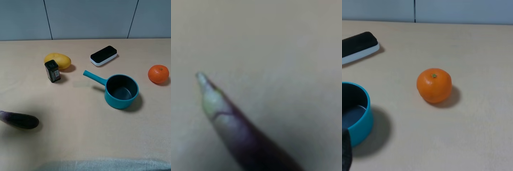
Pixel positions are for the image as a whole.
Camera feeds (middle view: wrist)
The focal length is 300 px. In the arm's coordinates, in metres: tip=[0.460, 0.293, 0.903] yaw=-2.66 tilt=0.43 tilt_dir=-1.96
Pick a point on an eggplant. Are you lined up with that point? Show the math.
Eggplant: pixel (250, 149)
Going straight down, the gripper lands at: (211, 110)
Error right in the picture ≈ 0.032 m
Error up in the picture ≈ -0.036 m
Picture right, in the arm's axes = (cos(yaw), sin(yaw)) = (cos(-2.66), sin(-2.66)) = (-0.886, -0.463)
Picture up, in the arm's axes = (-sin(yaw), cos(yaw)) = (0.463, -0.886)
Move = error right * picture right + error up * picture up = 0.032 * (-0.886, -0.463) + (-0.036) * (0.463, -0.886) = (-0.045, 0.017) m
Target = tip + move = (0.460, 0.293) + (-0.045, 0.017) = (0.415, 0.310) m
Length of the move = sqrt((-0.045)^2 + 0.017^2) = 0.048 m
Lined up (within 0.02 m)? 0.048 >= 0.02, so no
